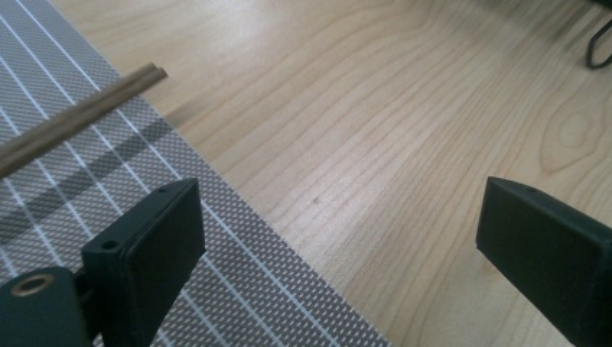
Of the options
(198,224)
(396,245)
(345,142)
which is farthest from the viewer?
(345,142)

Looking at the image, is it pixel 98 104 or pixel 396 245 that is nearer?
pixel 396 245

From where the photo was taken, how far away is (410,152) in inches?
5.52

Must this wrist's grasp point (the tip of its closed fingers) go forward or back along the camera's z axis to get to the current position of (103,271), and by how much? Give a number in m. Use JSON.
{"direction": "back", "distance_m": 0.057}

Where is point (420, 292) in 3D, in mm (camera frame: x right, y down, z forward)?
(41, 43, 112)

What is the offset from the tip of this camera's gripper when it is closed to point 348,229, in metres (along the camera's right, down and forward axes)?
(0.007, 0.014, 0.009)

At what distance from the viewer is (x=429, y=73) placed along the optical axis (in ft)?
0.537

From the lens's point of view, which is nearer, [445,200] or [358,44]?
[445,200]

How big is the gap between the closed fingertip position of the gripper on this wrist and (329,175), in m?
0.021

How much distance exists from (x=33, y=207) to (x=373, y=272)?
13.5 cm

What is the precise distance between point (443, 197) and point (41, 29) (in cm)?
22.7

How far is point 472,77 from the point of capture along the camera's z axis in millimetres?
163

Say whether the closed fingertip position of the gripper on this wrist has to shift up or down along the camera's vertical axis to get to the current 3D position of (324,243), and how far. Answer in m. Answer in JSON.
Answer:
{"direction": "down", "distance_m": 0.019}

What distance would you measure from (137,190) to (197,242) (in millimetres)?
57

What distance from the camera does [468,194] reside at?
0.429 feet

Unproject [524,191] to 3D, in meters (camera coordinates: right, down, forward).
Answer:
(0.056, 0.005, 0.080)

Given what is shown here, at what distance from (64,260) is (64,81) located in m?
0.094

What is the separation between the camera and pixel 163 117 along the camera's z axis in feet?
0.479

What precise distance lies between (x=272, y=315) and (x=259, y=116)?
3.41 inches

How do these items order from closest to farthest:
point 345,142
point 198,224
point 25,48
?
point 198,224 → point 345,142 → point 25,48

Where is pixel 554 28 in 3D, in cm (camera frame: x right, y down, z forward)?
(14.6, -8.6, 18.3)

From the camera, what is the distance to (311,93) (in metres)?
0.155

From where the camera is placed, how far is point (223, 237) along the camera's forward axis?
0.119 m

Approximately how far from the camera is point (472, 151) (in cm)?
14.1

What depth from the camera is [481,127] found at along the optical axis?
0.147 m

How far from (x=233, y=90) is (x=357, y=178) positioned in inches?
2.97
